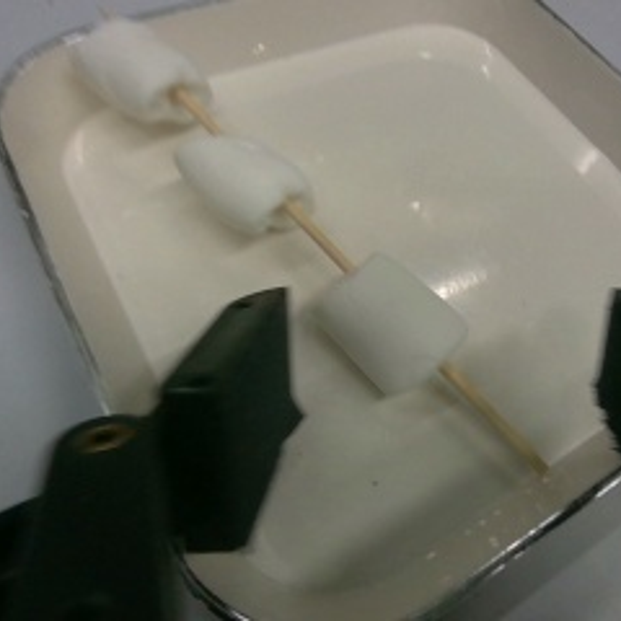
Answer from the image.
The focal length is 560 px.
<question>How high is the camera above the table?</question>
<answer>The camera is 11.4 cm above the table.</answer>
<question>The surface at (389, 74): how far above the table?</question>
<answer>The surface at (389, 74) is 0.0 cm above the table.</answer>
